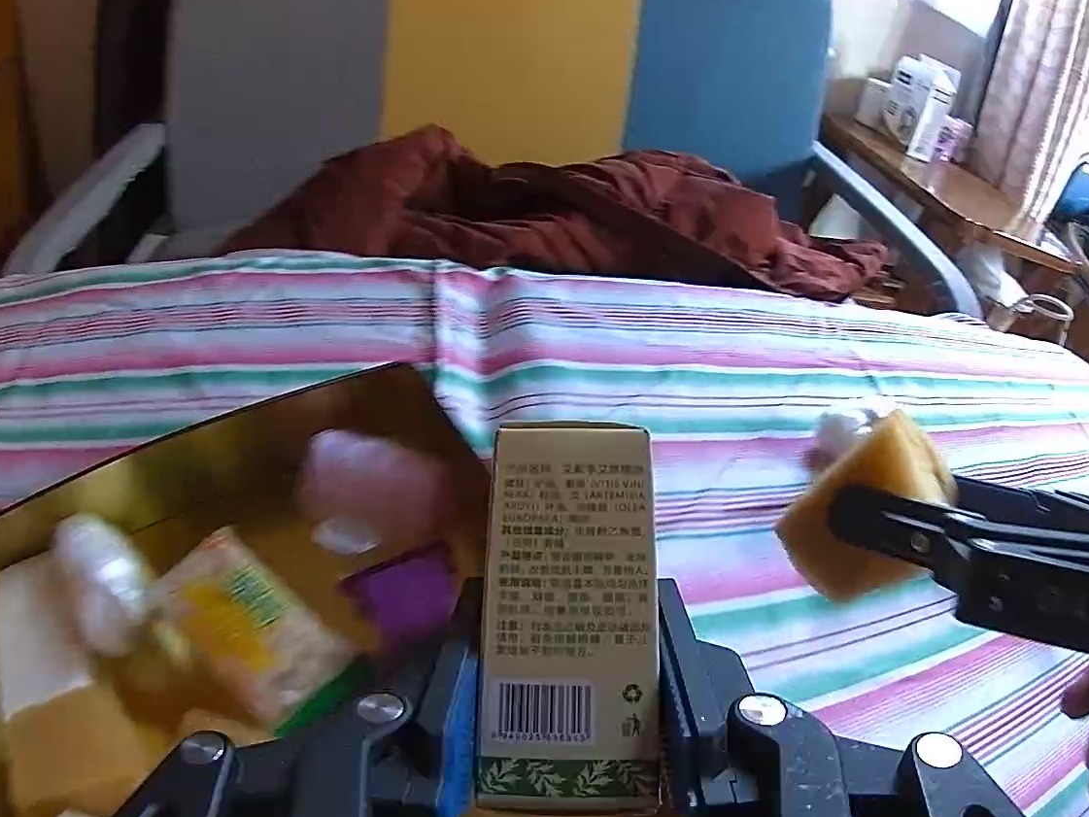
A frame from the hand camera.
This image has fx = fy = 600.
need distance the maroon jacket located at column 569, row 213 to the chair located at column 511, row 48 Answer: 17.1 in
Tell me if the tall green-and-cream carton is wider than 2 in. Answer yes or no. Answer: No.
